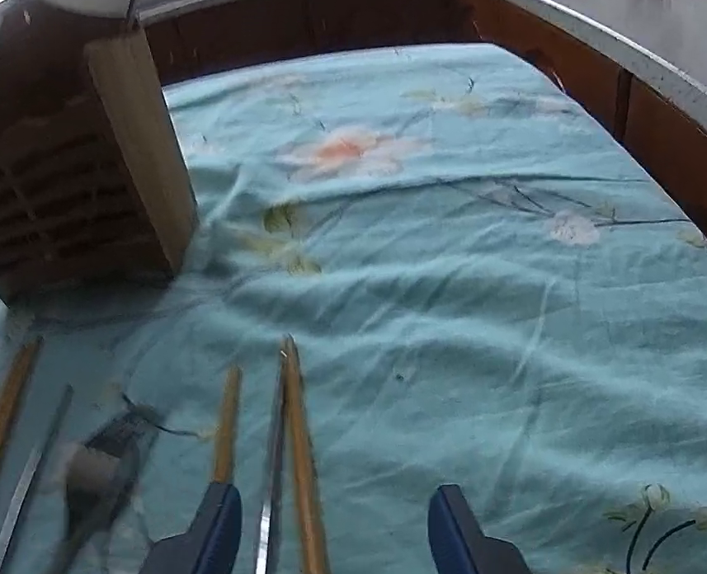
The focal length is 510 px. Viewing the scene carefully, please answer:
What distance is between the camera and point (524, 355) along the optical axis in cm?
18.6

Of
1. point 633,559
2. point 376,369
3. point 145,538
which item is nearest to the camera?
point 633,559

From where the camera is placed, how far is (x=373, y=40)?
1.16 metres

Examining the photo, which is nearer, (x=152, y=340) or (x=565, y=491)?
(x=565, y=491)

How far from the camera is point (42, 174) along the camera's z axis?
0.21m

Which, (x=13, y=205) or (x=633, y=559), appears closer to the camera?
(x=633, y=559)

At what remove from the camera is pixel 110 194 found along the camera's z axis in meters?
0.23

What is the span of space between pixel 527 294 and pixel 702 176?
240 millimetres

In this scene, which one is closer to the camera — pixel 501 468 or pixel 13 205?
pixel 501 468

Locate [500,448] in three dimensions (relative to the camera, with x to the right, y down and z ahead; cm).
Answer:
(4.9, 5.2, 15.7)

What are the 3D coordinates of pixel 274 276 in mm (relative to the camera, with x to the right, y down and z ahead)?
(-38, -5, 243)

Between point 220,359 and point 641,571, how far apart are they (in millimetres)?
178

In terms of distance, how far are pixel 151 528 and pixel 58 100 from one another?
189 millimetres

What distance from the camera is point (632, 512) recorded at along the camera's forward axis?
128 mm

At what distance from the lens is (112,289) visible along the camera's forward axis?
0.849ft

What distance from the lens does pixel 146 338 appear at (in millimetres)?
224

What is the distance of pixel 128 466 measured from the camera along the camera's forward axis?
0.17 m

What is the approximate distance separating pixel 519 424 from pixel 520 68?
39.0cm

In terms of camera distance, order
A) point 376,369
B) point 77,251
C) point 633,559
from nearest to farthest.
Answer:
1. point 633,559
2. point 376,369
3. point 77,251

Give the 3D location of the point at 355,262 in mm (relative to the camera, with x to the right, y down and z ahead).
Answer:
(1, -12, 242)

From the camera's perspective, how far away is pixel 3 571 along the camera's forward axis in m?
0.14

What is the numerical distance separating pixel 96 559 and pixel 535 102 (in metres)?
0.41

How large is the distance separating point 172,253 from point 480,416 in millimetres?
178
